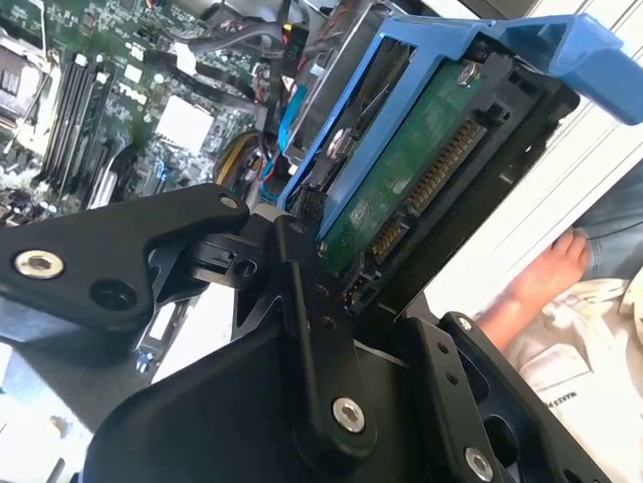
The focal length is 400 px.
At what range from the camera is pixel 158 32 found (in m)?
0.35

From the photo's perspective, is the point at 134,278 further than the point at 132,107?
No

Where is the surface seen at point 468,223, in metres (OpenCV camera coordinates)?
(0.035, -0.004, 0.094)

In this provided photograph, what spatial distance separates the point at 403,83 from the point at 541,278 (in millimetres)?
597

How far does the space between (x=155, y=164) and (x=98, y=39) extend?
0.396 ft

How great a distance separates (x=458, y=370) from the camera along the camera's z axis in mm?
90

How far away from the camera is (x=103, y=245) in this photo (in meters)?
0.07

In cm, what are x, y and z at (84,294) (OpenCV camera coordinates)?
(-3.8, 0.9, 6.3)

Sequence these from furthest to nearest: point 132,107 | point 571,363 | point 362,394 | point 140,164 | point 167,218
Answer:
1. point 571,363
2. point 140,164
3. point 132,107
4. point 167,218
5. point 362,394

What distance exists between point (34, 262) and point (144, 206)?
29mm

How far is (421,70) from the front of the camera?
0.369 feet

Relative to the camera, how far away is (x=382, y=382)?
85 millimetres

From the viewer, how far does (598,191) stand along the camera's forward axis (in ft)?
1.53

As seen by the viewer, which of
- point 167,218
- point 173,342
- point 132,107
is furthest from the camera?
point 173,342

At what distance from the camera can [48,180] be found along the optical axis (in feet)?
1.34

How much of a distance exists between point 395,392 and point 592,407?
0.64 metres

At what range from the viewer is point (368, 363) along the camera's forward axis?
8.8 centimetres

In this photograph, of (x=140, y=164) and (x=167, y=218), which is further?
(x=140, y=164)

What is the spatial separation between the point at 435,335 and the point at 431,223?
28 mm

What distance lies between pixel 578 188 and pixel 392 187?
1.504ft

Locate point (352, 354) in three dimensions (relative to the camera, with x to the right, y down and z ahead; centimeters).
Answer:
(0.6, 2.2, 7.7)

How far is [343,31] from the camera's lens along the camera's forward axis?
259 millimetres

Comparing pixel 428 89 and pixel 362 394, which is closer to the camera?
pixel 362 394
